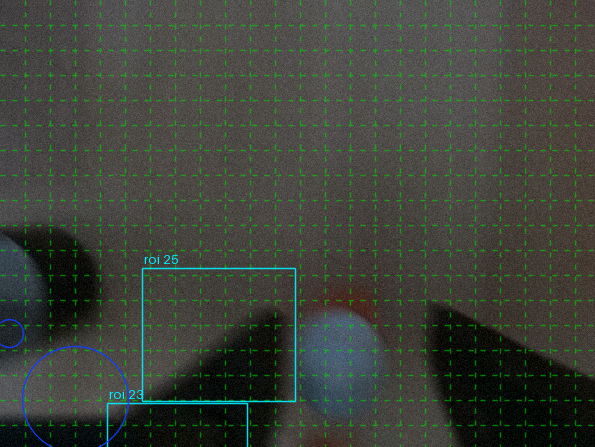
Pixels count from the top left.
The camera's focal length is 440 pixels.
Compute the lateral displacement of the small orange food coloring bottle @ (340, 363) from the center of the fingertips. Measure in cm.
Left: 0.5 centimeters

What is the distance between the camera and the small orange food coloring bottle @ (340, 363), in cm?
7.6 centimeters

